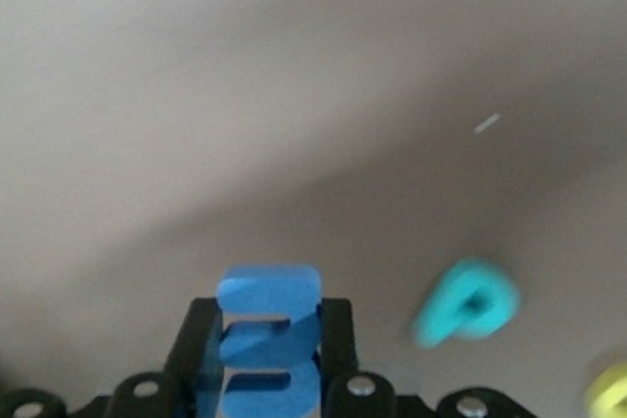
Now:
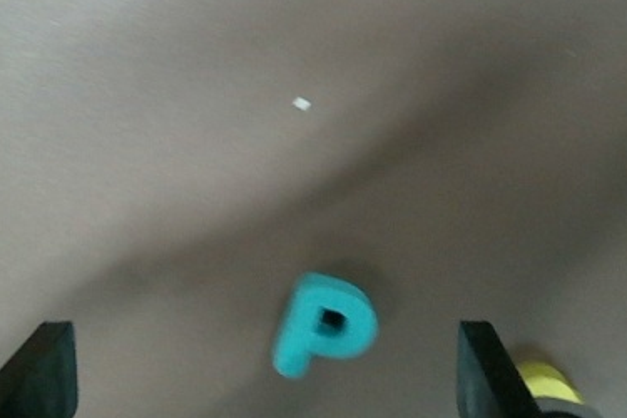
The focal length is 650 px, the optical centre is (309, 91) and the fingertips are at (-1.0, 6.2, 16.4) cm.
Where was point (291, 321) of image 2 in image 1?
[437, 300]
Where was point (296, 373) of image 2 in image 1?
[434, 343]
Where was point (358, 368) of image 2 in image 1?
[482, 346]
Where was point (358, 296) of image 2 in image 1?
[500, 287]
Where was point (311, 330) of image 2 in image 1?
[453, 310]
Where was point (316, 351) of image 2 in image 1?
[453, 328]
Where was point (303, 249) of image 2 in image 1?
[459, 241]
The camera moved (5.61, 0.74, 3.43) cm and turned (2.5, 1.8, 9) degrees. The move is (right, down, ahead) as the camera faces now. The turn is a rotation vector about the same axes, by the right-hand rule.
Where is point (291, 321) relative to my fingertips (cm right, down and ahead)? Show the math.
Match in image 1: (437, 300)
Lens distortion: small
Without the rotation = (437, 300) rotated by (-2.5, -1.8, -9) degrees = (451, 309)
Parallax in x = 451 - 291 = 160 px
Pixels from centre = 451 - 309 = 142 px
Depth = (focal length * move right - pixels from centre * move ahead) / parallax = (650 * 5.61 - 142 * 3.43) / 160 = (3646.5 - 487.06) / 160 = 3159.44 / 160 = 19.7 cm
Right of the camera = (x - centre x) * depth / focal length = (291 - 309) * 19.7 / 650 = -0.5 cm
Down from the camera = (y - centre y) * depth / focal length = (321 - 91) * 19.7 / 650 = 7.0 cm
Offset = (right, down, depth) - fingertips = (-0.5, 7.0, 19.7) - (-1.0, 6.2, 16.4) = (0.5, 0.8, 3.3) cm
If I closed now, would that point be between the fingertips? no
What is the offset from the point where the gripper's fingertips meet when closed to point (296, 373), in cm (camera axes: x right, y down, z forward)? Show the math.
Match in image 1: (434, 343)
Lens distortion: small
Without the rotation = (434, 343) rotated by (-2.5, -1.8, -9) degrees = (455, 353)
Parallax in x = 455 - 296 = 159 px
Pixels from centre = 455 - 309 = 146 px
Depth = (focal length * move right - pixels from centre * move ahead) / parallax = (650 * 5.61 - 146 * 3.43) / 159 = (3646.5 - 500.78) / 159 = 3145.72 / 159 = 19.8 cm
Right of the camera = (x - centre x) * depth / focal length = (296 - 309) * 19.8 / 650 = -0.4 cm
Down from the camera = (y - centre y) * depth / focal length = (373 - 91) * 19.8 / 650 = 8.6 cm
Offset = (right, down, depth) - fingertips = (-0.4, 8.6, 19.8) - (-1.0, 6.2, 16.4) = (0.6, 2.4, 3.4) cm
If I closed now, would that point be between the fingertips? no
